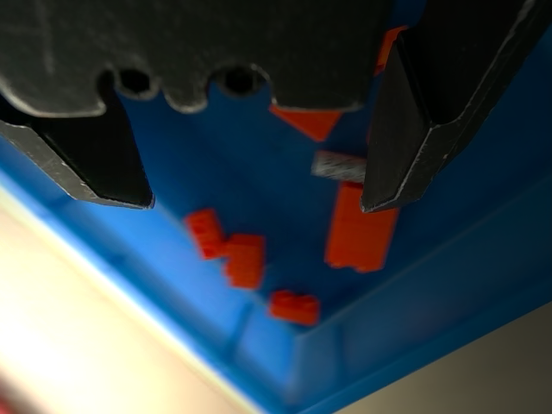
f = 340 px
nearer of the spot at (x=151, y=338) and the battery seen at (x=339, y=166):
The battery seen at (x=339, y=166).
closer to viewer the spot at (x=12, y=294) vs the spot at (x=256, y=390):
The spot at (x=256, y=390).
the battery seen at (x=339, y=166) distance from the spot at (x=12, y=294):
11.0 inches.
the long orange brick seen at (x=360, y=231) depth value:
7.4 inches.
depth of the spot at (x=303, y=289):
8.9 inches.
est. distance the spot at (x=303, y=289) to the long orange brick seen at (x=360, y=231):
2.5 inches.
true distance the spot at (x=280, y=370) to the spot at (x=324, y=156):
5.3 inches.
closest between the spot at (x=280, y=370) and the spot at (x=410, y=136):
The spot at (x=410, y=136).
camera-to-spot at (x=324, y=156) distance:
7.0 inches.
